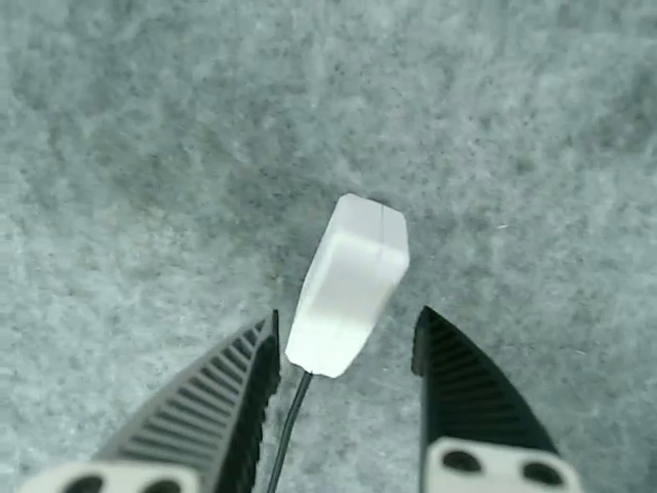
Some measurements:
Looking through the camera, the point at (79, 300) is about 17.3 cm away.
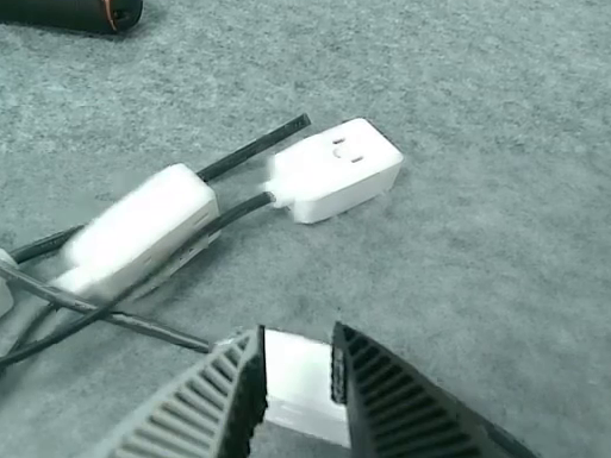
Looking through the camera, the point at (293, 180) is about 20.3 cm away.
